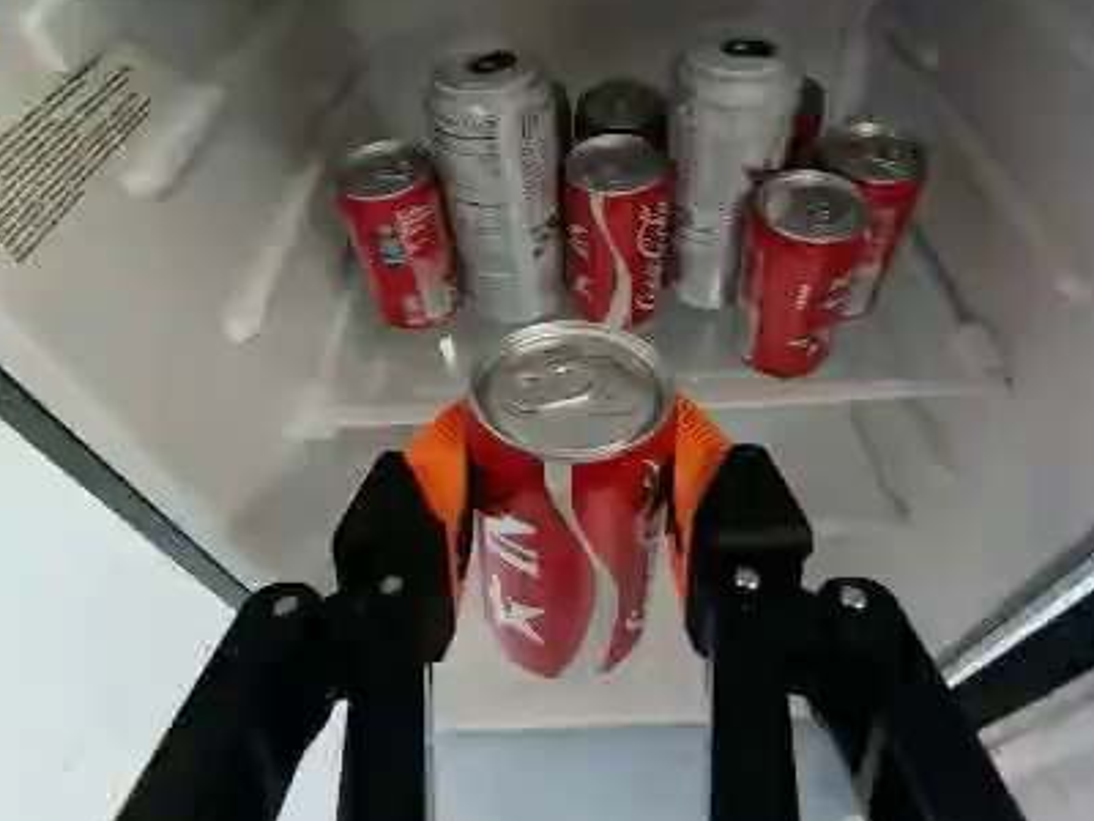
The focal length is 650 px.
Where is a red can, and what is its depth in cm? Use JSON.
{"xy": [614, 173], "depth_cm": 32.6}
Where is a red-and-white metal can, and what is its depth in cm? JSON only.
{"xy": [862, 151], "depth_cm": 33.3}
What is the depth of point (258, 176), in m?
0.323
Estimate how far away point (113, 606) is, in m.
0.697
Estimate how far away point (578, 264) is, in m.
0.353
